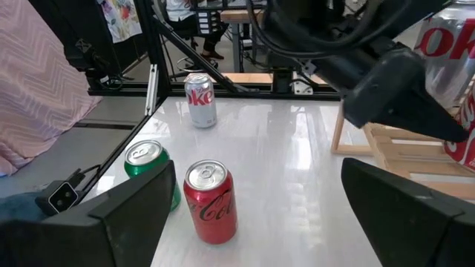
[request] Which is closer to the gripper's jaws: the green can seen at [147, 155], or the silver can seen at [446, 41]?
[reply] the silver can
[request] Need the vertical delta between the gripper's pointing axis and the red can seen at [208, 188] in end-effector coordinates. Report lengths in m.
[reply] down by 0.111 m
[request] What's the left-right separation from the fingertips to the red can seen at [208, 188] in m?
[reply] left by 0.043 m
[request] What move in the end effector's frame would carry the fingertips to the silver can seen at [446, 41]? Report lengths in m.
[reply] right by 0.167 m, up by 0.057 m and forward by 0.119 m
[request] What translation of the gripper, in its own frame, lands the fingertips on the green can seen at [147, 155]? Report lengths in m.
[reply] left by 0.140 m, down by 0.098 m and forward by 0.219 m
